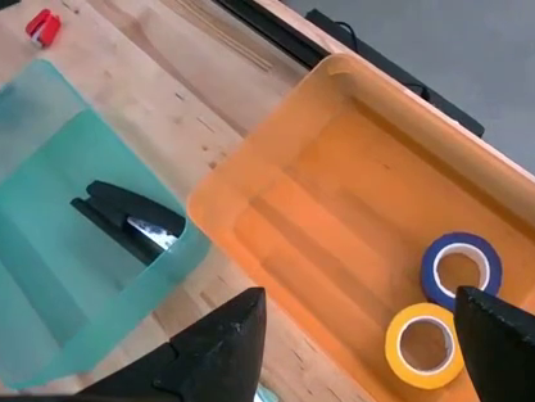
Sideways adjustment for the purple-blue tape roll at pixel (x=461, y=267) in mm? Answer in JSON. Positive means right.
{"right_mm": 101}
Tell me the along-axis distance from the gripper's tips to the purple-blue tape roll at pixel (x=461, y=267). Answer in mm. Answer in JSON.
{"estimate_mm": 217}
